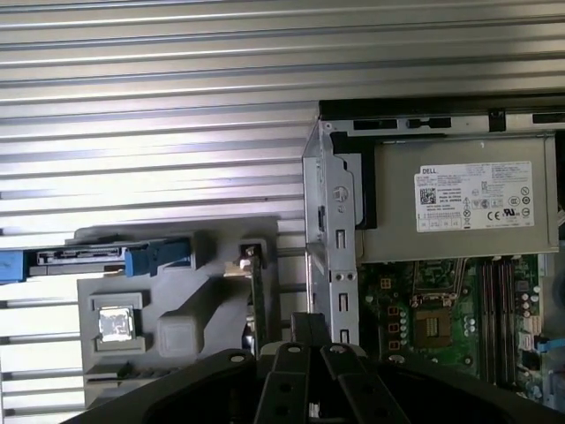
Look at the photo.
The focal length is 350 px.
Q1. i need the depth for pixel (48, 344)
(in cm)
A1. From where the picture was taken, pixel (48, 344) is about 38.0 cm away.

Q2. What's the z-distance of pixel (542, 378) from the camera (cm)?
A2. The range from the camera to pixel (542, 378) is 37.6 cm.

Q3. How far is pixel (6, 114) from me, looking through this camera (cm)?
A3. From where the picture was taken, pixel (6, 114) is about 37.8 cm away.

